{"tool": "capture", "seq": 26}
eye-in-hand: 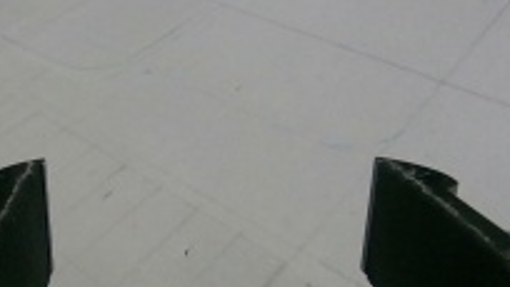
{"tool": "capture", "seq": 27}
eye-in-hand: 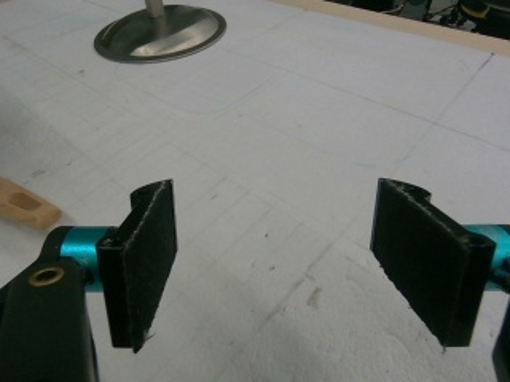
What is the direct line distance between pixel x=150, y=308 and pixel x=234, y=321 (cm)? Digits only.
8.5
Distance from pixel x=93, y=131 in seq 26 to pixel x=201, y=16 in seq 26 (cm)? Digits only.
11.0
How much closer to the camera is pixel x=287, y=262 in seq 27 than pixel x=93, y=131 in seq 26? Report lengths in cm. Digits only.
6.1
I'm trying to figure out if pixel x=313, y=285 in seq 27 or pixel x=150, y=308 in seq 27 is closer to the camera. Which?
pixel x=150, y=308 in seq 27
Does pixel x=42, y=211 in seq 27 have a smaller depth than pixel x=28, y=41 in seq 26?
Yes
